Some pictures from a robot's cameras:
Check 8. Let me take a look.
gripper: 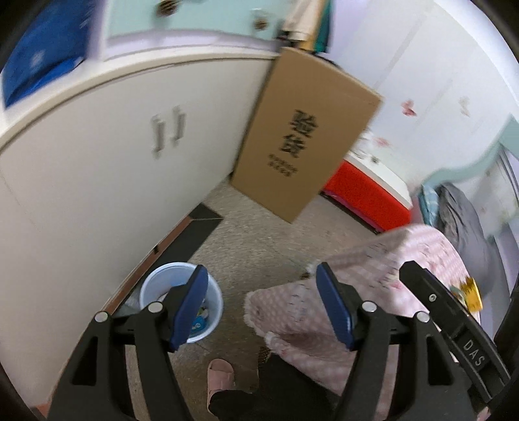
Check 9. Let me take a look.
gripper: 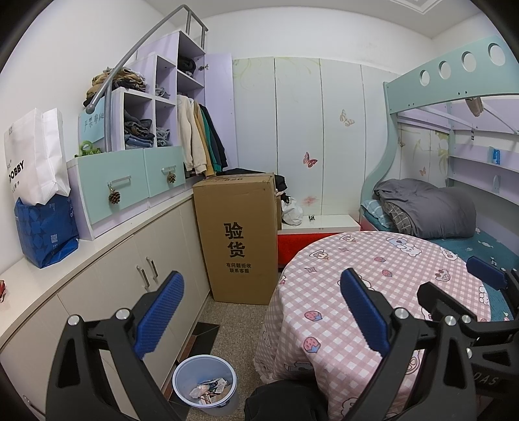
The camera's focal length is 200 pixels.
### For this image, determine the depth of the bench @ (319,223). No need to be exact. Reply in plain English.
The camera sees the bench @ (319,223) at a depth of 1563mm.

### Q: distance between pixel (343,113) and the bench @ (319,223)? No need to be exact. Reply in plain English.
As the crow flies, pixel (343,113) to the bench @ (319,223) is 979mm.

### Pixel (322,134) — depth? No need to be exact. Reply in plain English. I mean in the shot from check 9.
From the look of it, pixel (322,134) is 1532mm from the camera.

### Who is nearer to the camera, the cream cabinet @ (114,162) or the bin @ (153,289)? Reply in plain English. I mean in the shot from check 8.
Between the bin @ (153,289) and the cream cabinet @ (114,162), the nearer to the camera turns out to be the cream cabinet.

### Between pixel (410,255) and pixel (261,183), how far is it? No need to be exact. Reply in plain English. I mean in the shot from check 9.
The distance from pixel (261,183) to pixel (410,255) is 750mm.

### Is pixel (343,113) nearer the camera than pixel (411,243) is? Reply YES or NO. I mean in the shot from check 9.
NO

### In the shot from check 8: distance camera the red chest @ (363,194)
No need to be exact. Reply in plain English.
Relative to the camera, the red chest @ (363,194) sits at a depth of 1197mm.

